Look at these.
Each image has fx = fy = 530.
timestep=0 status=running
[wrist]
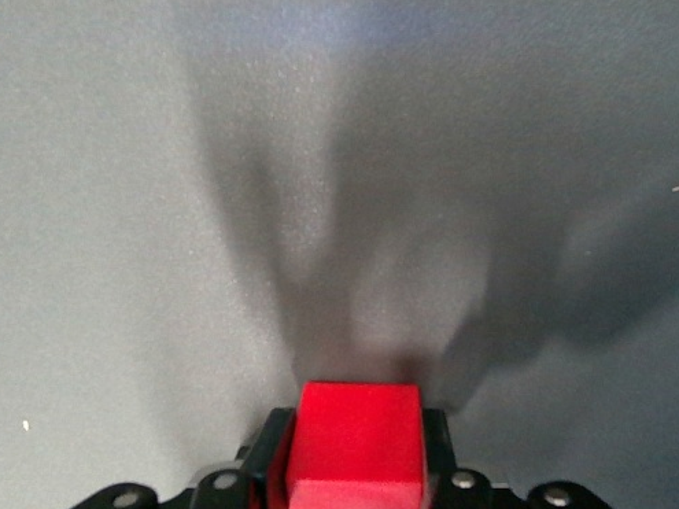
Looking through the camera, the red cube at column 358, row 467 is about 12.8 centimetres away.
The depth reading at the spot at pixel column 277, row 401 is 16.7 centimetres.
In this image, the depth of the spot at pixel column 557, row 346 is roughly 14.4 centimetres.
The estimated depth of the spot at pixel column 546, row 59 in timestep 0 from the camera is 11.0 centimetres.
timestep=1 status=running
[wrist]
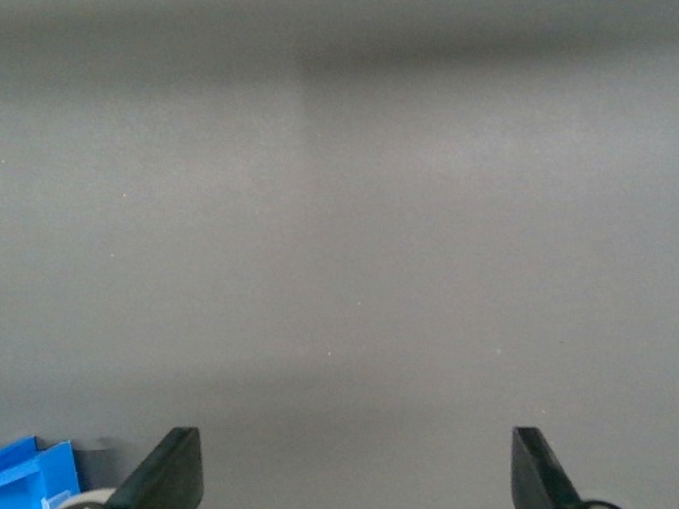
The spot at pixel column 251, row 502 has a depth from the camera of 62.7 centimetres.
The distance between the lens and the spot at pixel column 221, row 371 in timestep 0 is 16.4 centimetres.
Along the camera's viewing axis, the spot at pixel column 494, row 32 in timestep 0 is 10.9 centimetres out.
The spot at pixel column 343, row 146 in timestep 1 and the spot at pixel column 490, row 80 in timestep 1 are 17.3 centimetres apart.
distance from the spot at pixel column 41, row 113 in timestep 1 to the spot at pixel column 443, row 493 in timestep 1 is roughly 63.2 centimetres
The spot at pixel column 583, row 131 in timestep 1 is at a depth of 54.8 centimetres.
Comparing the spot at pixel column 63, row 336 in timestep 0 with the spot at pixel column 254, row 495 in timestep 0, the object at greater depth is the spot at pixel column 63, row 336 in timestep 0.
